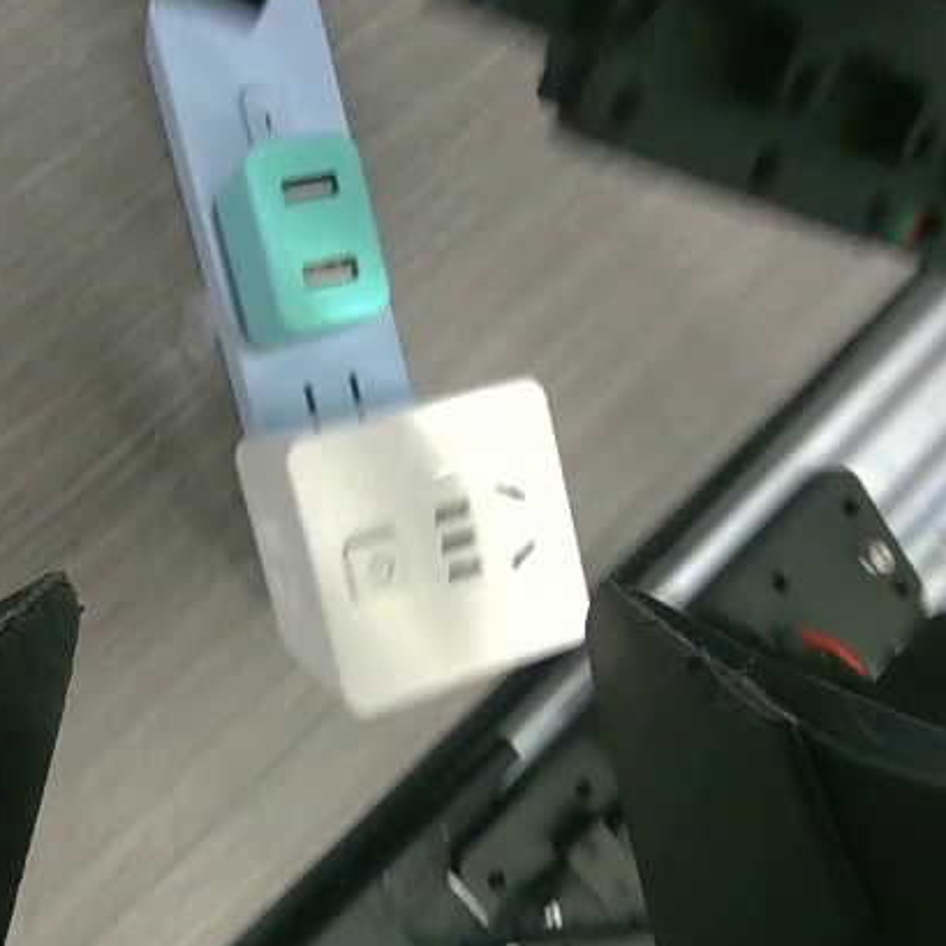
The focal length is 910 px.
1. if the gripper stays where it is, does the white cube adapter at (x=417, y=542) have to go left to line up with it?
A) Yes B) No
A)
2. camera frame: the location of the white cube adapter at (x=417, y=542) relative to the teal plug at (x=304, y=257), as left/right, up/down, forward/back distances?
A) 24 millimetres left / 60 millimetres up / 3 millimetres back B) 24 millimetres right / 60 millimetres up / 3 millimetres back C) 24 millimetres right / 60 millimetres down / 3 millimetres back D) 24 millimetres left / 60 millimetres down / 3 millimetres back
C)
